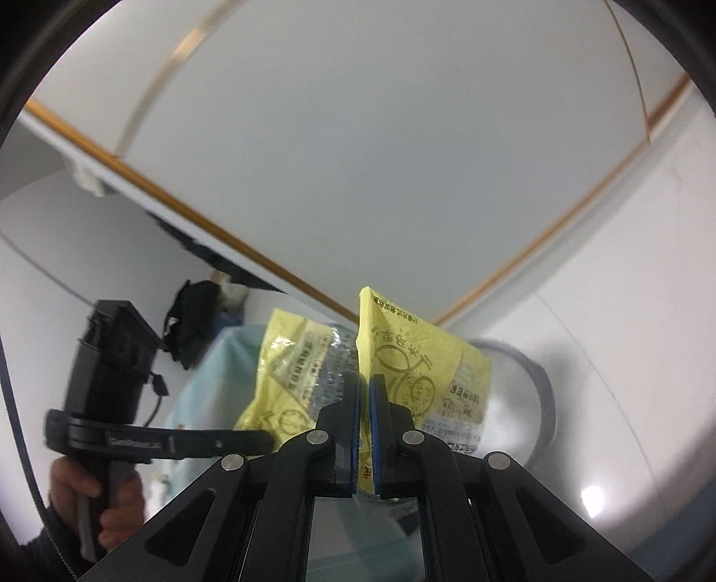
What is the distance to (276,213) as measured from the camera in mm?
277

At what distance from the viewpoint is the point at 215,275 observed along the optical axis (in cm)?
162.4

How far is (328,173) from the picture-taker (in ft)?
0.855

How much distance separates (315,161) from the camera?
9.76 inches

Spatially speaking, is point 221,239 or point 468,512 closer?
point 468,512

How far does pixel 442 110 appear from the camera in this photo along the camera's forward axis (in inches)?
9.12

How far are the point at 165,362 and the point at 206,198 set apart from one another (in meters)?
1.461

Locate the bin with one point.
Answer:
[532,403]

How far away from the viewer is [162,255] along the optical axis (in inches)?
66.61

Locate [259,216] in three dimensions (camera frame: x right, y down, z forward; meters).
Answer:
(-0.115, -0.101, 0.274)

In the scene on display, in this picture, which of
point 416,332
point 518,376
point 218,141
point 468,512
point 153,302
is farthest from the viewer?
point 153,302

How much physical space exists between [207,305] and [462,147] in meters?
1.462

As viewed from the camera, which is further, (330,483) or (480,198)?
(480,198)

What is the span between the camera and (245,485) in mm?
59

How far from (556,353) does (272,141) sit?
540 mm

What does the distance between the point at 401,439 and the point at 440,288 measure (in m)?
0.371

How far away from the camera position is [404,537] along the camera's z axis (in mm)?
275

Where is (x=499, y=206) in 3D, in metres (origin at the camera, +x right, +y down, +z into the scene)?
(0.188, -0.145, 0.336)
